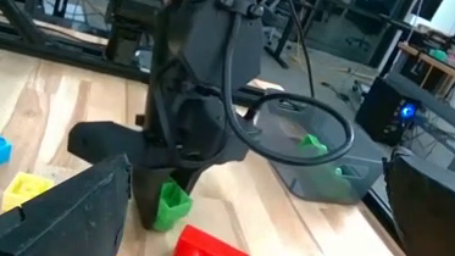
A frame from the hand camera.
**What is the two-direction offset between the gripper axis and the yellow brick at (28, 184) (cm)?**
18.7 centimetres to the left, then 13.2 centimetres down

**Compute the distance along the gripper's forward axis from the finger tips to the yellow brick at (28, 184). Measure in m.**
0.206 metres

